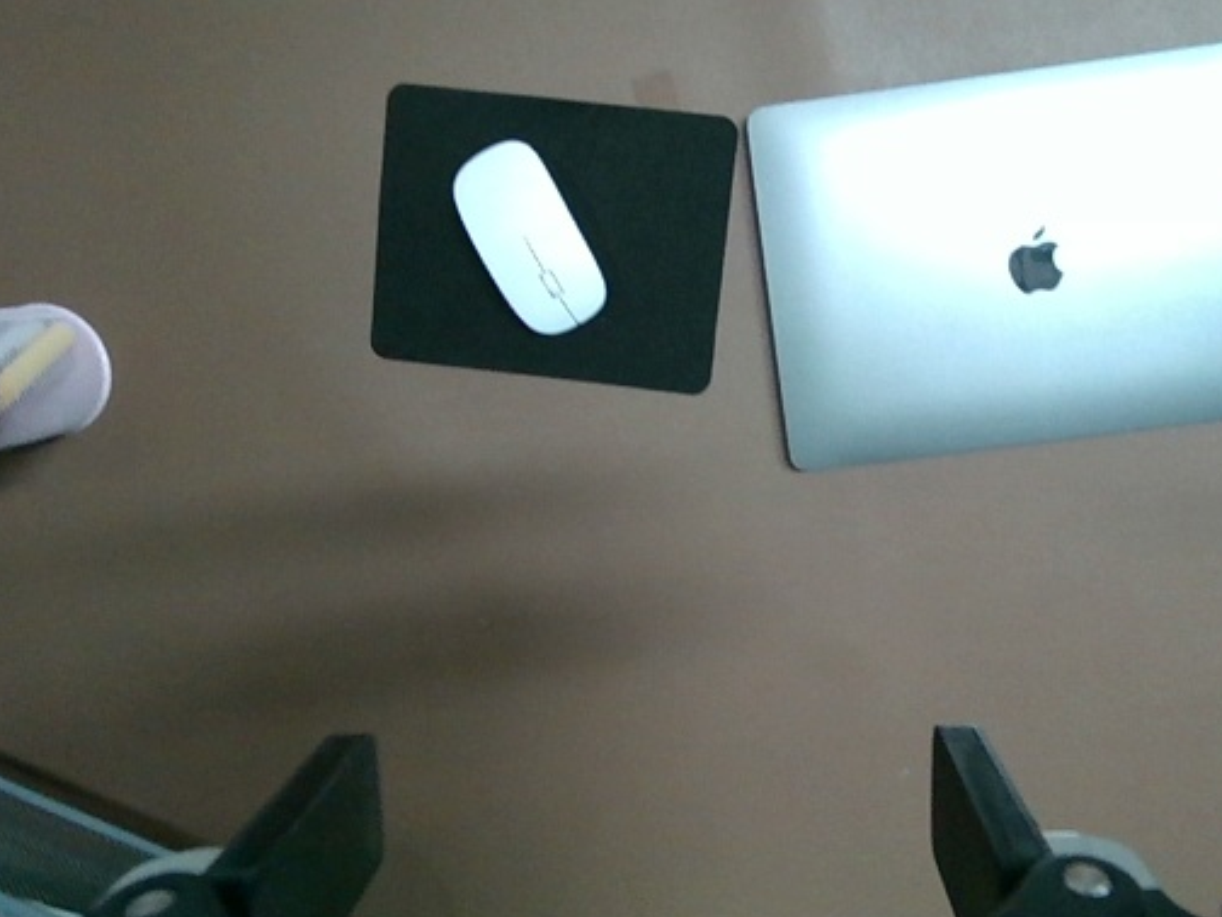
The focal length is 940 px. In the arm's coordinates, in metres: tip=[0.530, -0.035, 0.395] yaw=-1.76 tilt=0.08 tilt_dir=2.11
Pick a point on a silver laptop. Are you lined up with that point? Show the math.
Silver laptop: pixel (1048, 253)
Where the gripper would land: (743, 406)
Offset right in the picture ≈ 0.176 m
Offset up in the picture ≈ 0.087 m
Picture right, in the arm's axes = (cos(yaw), sin(yaw)) = (cos(-1.76), sin(-1.76)) = (-0.188, -0.982)
Picture up, in the arm's axes = (-sin(yaw), cos(yaw)) = (0.982, -0.188)
Move = offset right * picture right + offset up * picture up = 0.176 * (-0.188, -0.982) + 0.087 * (0.982, -0.188) = (0.052, -0.189) m
Target = tip + move = (0.530, -0.035) + (0.052, -0.189) = (0.582, -0.224) m
Distance to move = sqrt(0.052^2 + (-0.189)^2) = 0.196 m
Lined up (within 0.02 m)? 0.196 >= 0.02, so no
